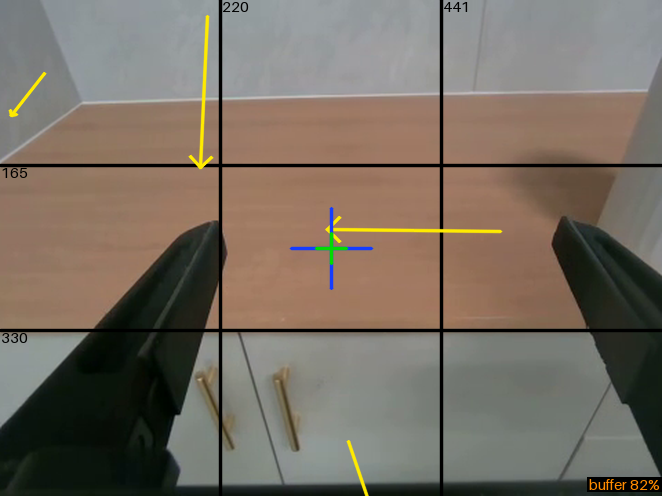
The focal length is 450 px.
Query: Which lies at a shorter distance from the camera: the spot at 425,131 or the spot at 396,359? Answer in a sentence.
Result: It's the spot at 396,359.
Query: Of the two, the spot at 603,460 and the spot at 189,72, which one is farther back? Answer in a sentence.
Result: The spot at 189,72 is deeper.
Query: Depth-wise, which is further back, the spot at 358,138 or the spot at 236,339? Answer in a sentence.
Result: The spot at 358,138 sits farther back.
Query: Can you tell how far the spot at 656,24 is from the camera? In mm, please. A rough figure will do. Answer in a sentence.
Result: The depth is 762 mm.
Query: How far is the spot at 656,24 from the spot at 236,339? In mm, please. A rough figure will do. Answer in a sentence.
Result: They're about 901 mm apart.
